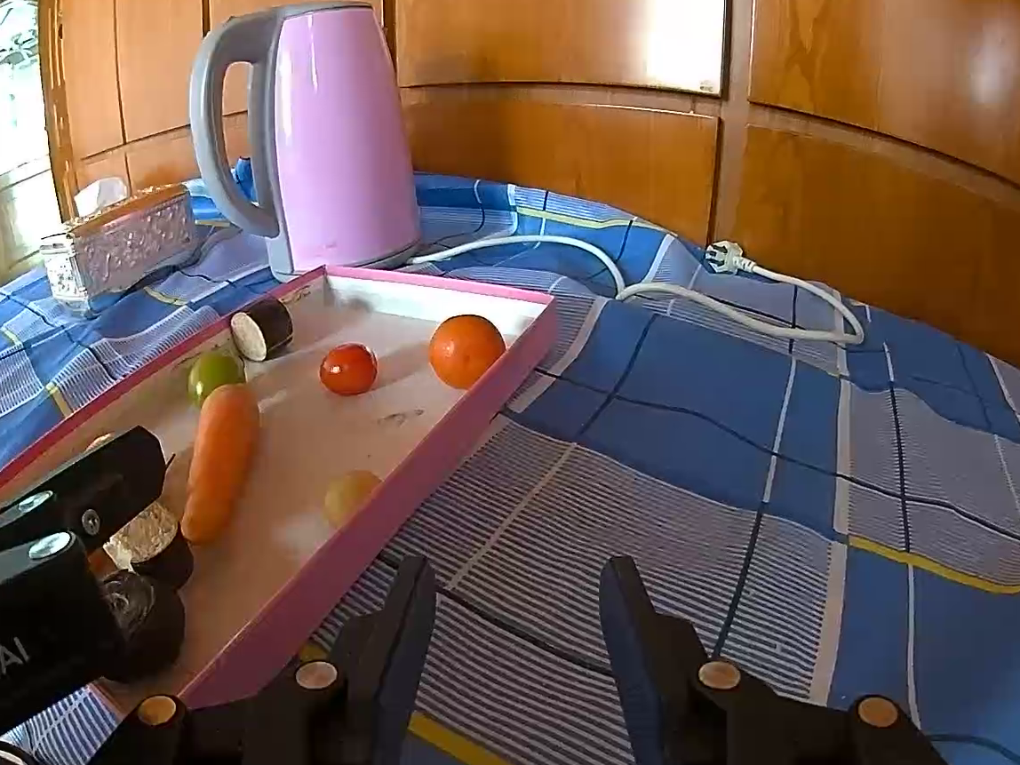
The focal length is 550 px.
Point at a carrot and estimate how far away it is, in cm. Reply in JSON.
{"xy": [228, 424], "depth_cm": 22.3}
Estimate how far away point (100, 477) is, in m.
0.089
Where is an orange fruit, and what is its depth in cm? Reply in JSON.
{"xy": [466, 344], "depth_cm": 27.1}
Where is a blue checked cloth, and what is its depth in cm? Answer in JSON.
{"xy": [900, 516], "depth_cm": 22.1}
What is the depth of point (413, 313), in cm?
36.3
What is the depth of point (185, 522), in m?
0.187
